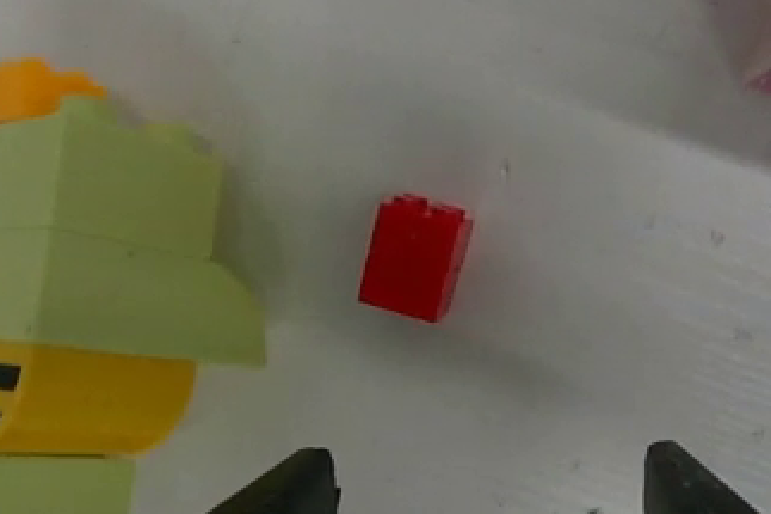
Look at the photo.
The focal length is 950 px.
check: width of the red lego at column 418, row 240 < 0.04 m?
yes
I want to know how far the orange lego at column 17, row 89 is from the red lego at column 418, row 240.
about 0.075 m
